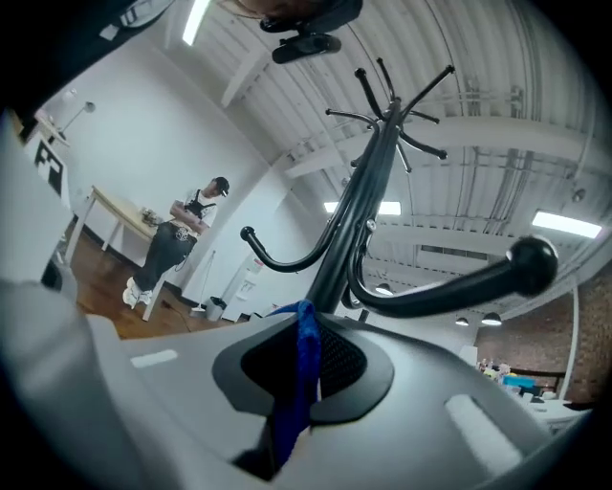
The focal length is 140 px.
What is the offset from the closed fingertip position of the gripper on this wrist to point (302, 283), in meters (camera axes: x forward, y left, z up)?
(3.359, 0.135, -0.949)

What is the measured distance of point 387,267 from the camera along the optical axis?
4.17 m

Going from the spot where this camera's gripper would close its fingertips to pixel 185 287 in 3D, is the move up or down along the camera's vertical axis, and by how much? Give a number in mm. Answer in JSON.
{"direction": "down", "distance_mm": 565}

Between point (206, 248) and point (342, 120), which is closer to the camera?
point (342, 120)

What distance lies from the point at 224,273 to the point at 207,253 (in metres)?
0.41

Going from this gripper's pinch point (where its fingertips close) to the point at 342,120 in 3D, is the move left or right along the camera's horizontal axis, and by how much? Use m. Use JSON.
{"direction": "right", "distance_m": 0.440}

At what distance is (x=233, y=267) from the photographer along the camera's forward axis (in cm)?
212.1

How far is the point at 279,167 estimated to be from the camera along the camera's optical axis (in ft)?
7.87

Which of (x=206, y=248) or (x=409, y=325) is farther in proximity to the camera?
(x=409, y=325)

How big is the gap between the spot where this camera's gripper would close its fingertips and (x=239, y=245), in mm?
2308

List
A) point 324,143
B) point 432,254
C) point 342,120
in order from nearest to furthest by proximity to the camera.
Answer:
point 342,120 < point 324,143 < point 432,254

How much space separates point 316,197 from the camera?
324.8 centimetres

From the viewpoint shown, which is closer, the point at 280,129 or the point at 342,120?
the point at 342,120

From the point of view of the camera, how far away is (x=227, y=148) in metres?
1.83

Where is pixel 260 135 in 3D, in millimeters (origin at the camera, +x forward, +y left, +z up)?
(2099, 828, 1861)

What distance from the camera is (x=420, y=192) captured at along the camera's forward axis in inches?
70.82

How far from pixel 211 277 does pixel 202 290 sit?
24.2cm

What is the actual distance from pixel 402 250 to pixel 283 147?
3580 mm

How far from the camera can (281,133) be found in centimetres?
206.2

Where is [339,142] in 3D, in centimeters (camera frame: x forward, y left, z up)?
(174.7, -43.6, 139.8)

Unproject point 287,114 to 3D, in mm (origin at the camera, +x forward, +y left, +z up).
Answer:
(1702, 310, 1891)

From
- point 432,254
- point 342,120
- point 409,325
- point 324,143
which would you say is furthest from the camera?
point 409,325

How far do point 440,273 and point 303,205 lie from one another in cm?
404.1

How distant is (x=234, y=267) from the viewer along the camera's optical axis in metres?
2.13

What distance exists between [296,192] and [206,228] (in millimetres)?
1960

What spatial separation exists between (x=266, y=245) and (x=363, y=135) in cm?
234.0

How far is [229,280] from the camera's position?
207.5 centimetres
